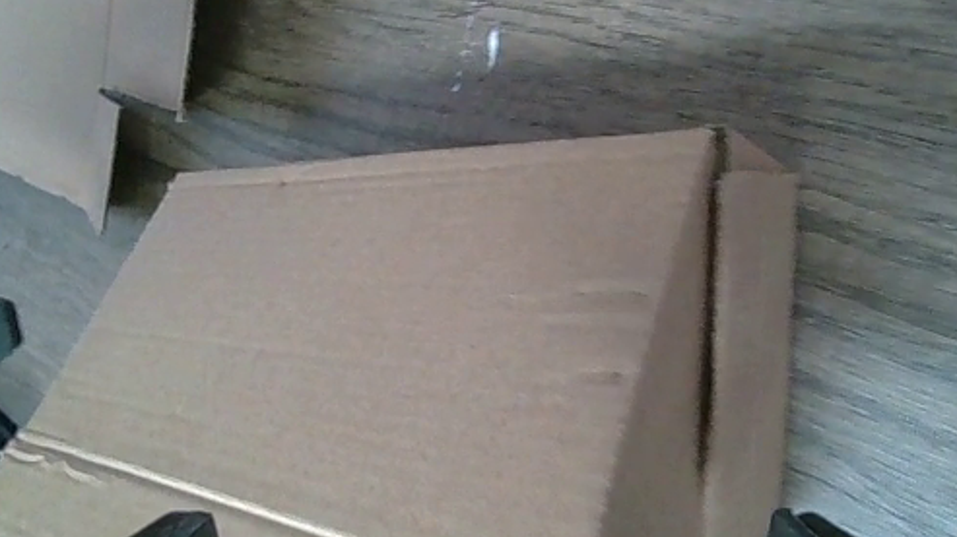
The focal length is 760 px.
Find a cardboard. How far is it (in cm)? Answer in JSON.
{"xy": [416, 369], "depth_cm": 14.5}
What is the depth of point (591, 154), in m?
0.16
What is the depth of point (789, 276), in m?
0.18
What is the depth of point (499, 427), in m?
0.13
